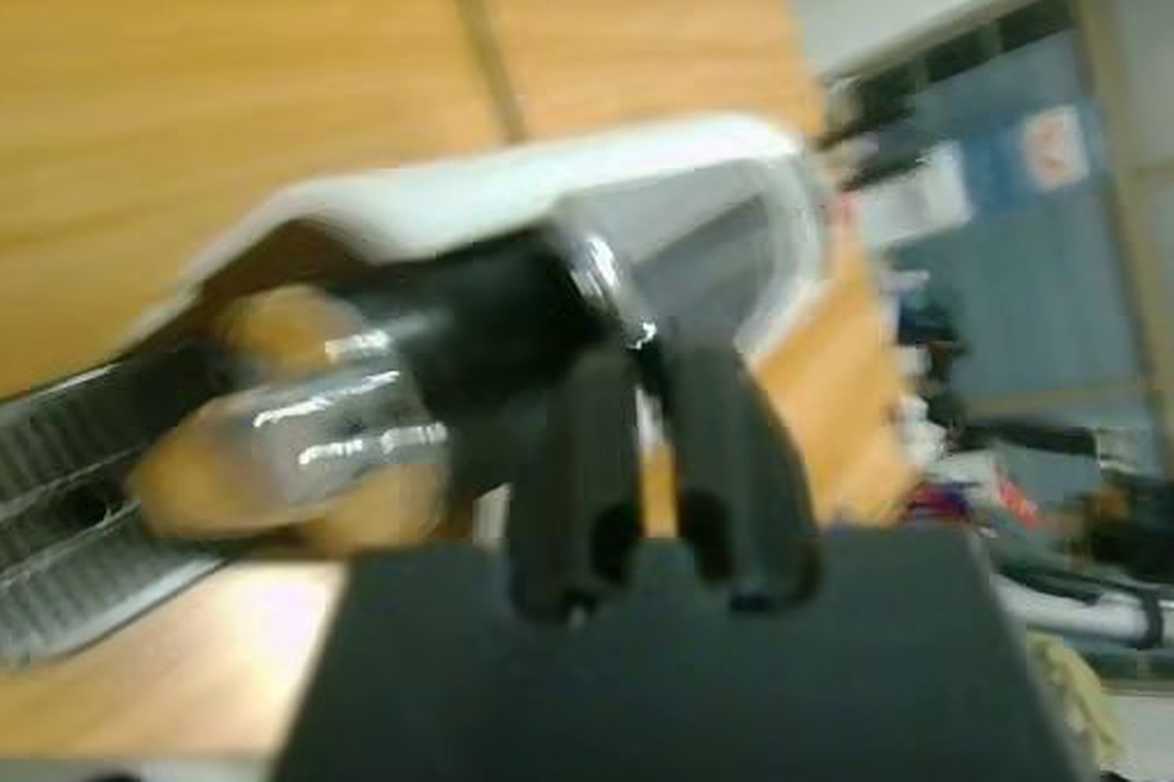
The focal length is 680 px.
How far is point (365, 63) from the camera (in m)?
0.375
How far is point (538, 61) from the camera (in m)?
0.486
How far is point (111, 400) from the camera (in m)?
0.244
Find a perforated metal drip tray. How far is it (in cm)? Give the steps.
Location: (24, 554)
Opposite edges: (25, 395), (112, 629)
Apparent span = √((112 − 25)² + (629 − 395)²) = 250 px
Physical span ≈ 8.5 cm
Distance from the camera = focal length × physical span ÷ apparent span = 680 × 8.5 ÷ 250 = 23.1 cm
